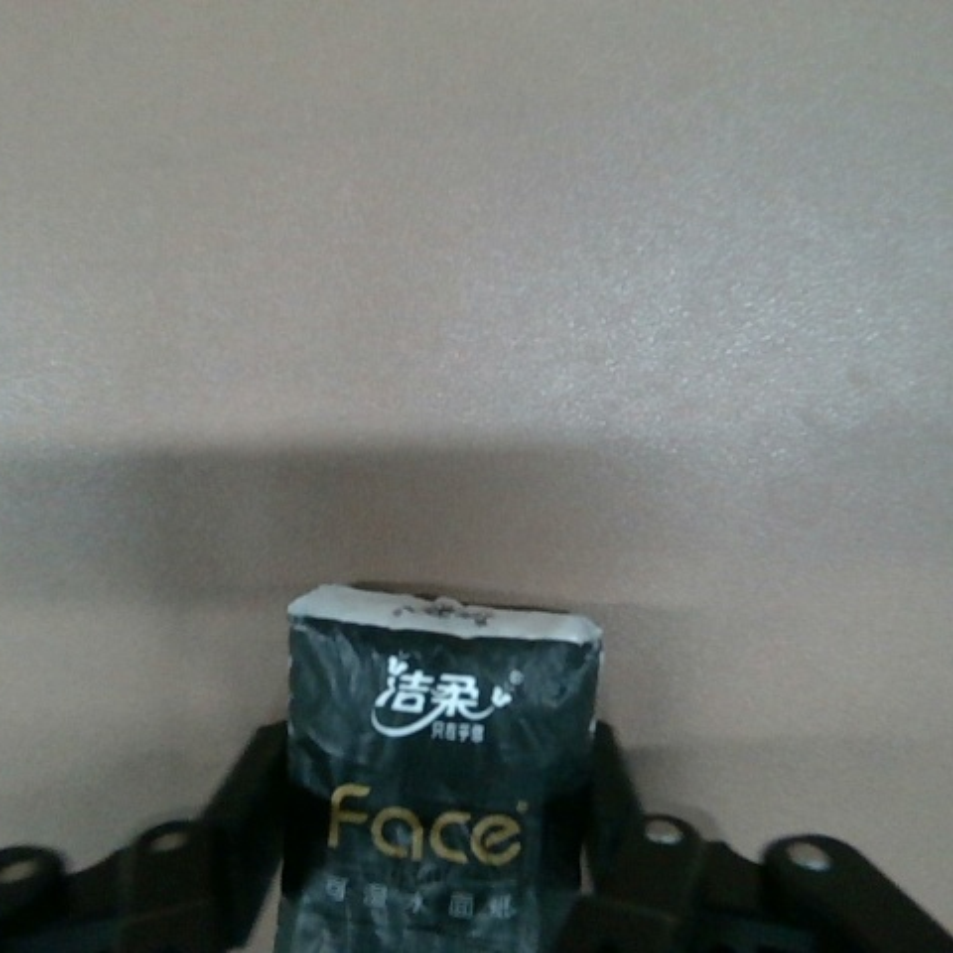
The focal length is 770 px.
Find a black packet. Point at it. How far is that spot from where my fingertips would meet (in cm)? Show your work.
Where the fingertips would meet: pixel (432, 759), depth ≈ 16.4 cm
Black packet: pixel (441, 713), depth ≈ 12.3 cm
Ahead = object depth - fingertip depth = 12.3 - 16.4 = -4.1 cm
Right of the fingertips ≈ 0.4 cm
Down from the fingertips ≈ -2.2 cm
Total distance = sqrt(ahead^2 + right^2 + down^2) = sqrt((-4.1)^2 + 0.4^2 + (-2.2)^2) = 4.7 cm
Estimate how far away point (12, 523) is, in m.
0.149
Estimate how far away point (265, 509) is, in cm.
14.7
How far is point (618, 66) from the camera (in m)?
0.139
